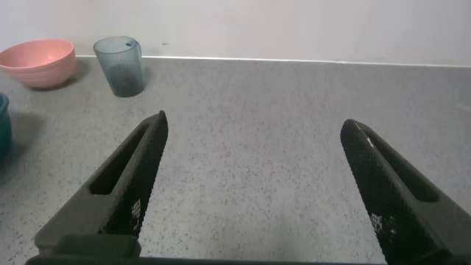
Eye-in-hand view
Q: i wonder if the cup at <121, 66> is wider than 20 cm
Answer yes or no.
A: no
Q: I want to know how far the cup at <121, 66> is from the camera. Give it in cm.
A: 49.0 cm
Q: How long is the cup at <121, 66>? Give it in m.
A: 0.132 m
